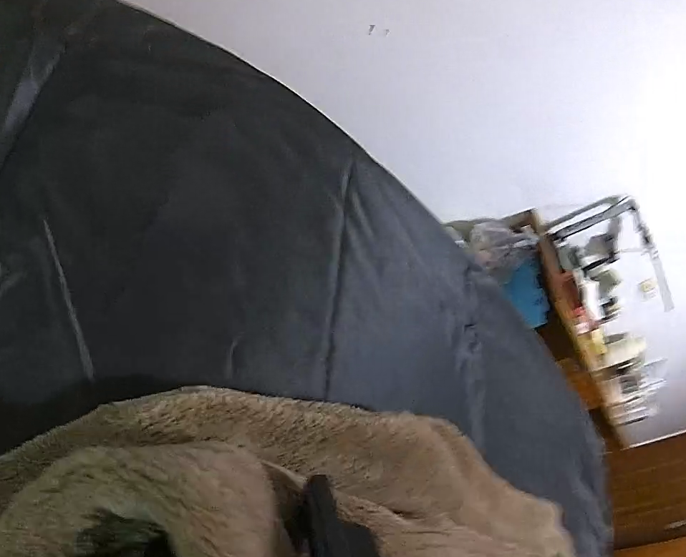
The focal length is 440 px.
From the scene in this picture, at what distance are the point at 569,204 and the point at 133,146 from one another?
65.09 inches

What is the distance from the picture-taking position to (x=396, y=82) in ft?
4.04

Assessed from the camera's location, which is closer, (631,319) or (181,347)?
(181,347)

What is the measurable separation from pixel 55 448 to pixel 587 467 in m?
0.69

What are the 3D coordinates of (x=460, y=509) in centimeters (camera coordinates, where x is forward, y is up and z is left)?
(18.3, -10.7, -6.1)

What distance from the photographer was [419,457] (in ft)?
0.56

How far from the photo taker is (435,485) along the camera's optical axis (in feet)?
0.57

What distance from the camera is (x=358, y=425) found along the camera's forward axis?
0.16 metres

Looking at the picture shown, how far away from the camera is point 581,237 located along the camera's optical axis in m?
1.60

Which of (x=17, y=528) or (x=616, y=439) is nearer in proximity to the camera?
(x=17, y=528)

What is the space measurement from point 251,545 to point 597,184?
5.575 feet

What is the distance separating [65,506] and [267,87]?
0.28 meters

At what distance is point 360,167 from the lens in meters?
0.33

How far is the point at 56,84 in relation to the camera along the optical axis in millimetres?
162

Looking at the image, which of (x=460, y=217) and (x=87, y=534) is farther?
(x=460, y=217)

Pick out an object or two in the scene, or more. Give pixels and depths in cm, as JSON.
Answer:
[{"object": "fluffy brown towel", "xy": [340, 452], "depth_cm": 14.8}, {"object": "dark cover", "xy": [53, 209], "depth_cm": 13.9}]

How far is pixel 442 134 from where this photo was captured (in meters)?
1.36

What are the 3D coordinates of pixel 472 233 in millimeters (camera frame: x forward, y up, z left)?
(1630, 186, -499)
